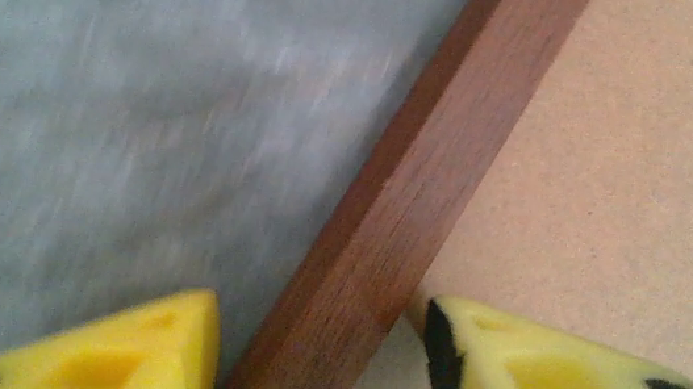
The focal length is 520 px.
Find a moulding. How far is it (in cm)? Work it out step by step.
Pixel: (459, 92)
Endpoints: (405, 101), (494, 158)
Apparent size = √((494 − 405)² + (158 − 101)²) = 106 px
Actual size ≈ 1.9 cm
Distance from the camera = focal length × actual size / apparent size = 520 × 1.9 / 106 = 9.3 cm
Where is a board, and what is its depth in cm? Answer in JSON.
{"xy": [617, 146], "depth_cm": 11.4}
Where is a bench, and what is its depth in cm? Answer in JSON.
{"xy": [453, 132], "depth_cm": 8.7}
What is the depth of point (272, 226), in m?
0.096
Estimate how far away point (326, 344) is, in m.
0.084
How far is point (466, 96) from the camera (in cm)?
8.8
